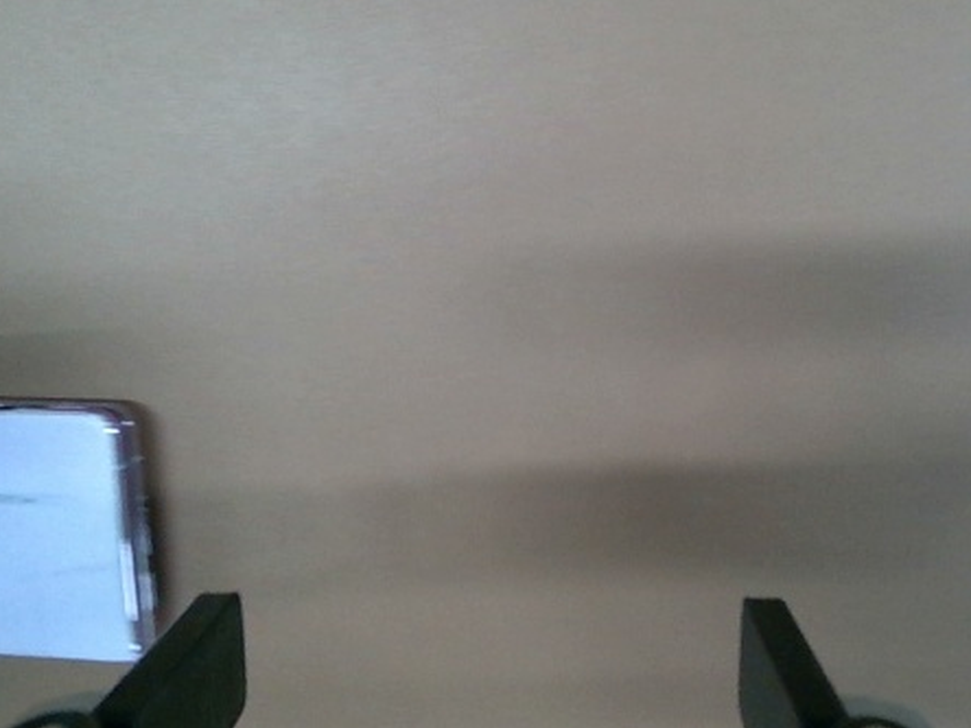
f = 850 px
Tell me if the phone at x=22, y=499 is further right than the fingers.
nope
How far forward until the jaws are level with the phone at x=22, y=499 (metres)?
0.102
